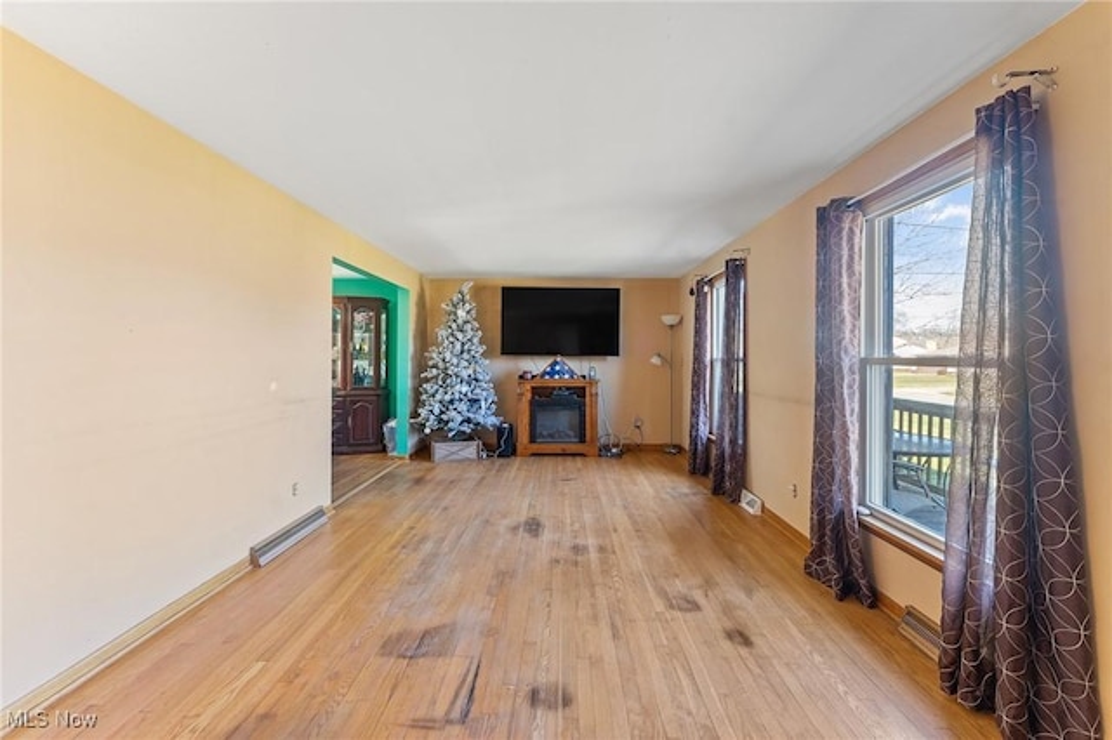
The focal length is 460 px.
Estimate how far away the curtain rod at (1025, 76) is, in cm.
158.3
